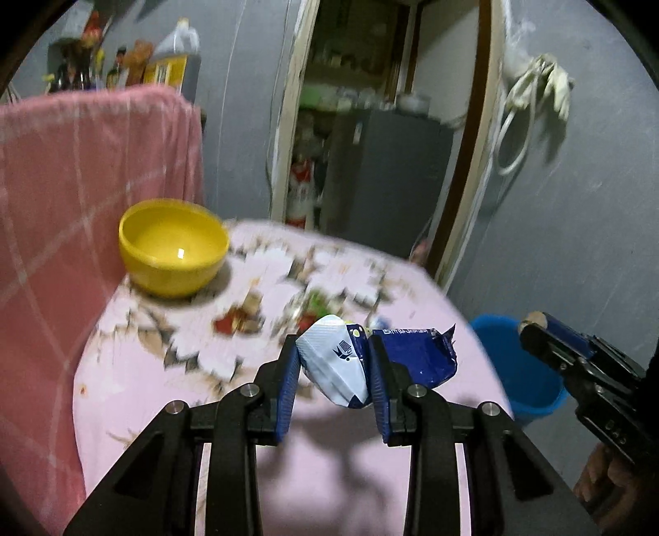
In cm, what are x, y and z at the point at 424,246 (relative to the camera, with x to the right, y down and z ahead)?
(49.7, -16.6, 127.0)

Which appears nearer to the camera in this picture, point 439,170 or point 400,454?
point 400,454

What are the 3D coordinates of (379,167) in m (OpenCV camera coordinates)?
(0.223, -0.503, 1.062)

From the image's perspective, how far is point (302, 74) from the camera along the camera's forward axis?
539 mm

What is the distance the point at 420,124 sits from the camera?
98.2 centimetres

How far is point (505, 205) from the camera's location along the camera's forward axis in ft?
2.607

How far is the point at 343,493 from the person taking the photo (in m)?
0.128

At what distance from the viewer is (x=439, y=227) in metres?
1.023

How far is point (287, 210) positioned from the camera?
1619 millimetres

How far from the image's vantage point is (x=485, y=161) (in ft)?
2.450

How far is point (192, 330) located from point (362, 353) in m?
0.185

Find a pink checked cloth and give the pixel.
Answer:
(82, 173)

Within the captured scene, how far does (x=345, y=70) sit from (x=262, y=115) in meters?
1.488

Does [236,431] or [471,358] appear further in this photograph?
[471,358]

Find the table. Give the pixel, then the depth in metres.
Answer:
(316, 481), 0.134 metres

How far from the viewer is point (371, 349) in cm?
10.9

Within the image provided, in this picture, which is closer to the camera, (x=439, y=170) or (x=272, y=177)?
(x=272, y=177)

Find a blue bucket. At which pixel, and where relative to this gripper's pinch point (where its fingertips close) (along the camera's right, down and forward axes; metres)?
(531,379), offset (0.469, 0.202, 0.283)

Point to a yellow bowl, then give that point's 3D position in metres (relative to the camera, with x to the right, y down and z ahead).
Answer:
(173, 247), at (-0.213, -0.041, 0.293)

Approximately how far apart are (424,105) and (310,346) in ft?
4.644

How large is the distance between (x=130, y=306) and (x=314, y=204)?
1.550 metres
